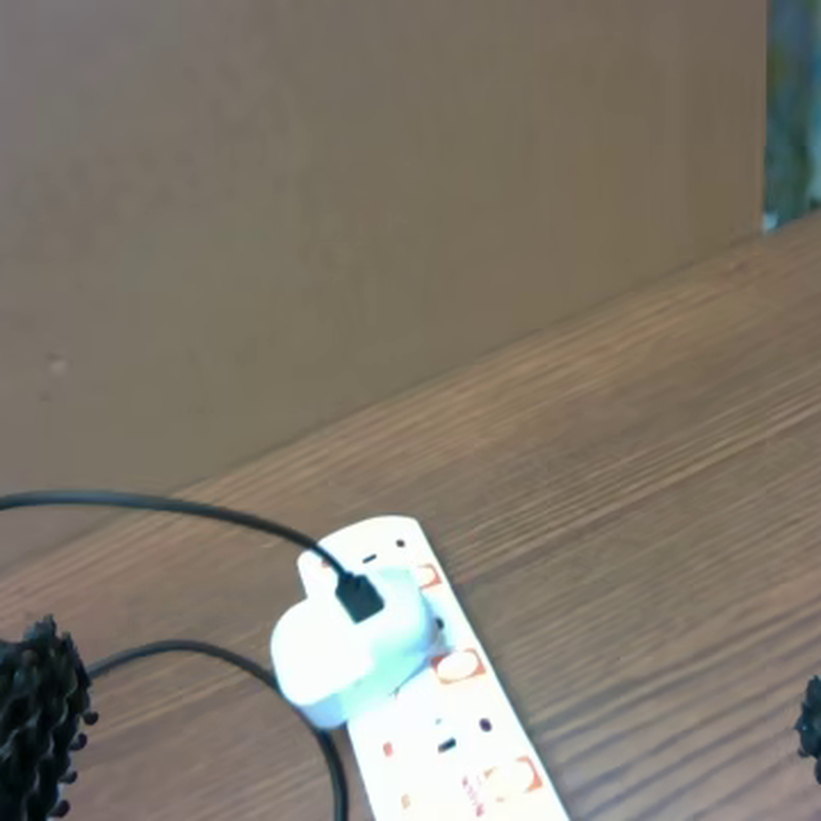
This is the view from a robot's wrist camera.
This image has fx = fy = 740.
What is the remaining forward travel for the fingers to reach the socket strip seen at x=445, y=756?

About 5.3 in.

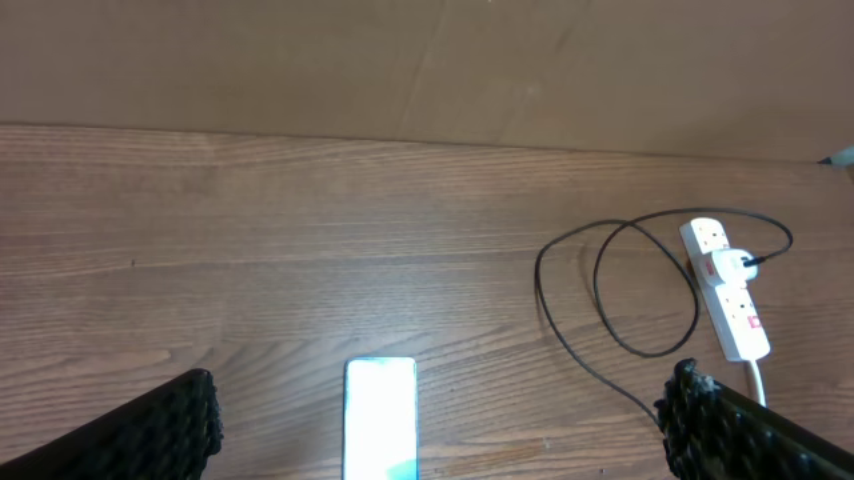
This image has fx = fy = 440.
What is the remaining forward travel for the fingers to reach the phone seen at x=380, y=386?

About 10.8 in.

